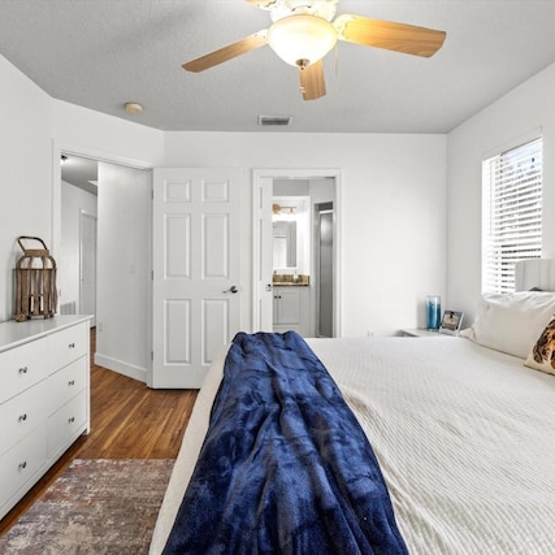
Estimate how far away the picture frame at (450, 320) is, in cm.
368.0
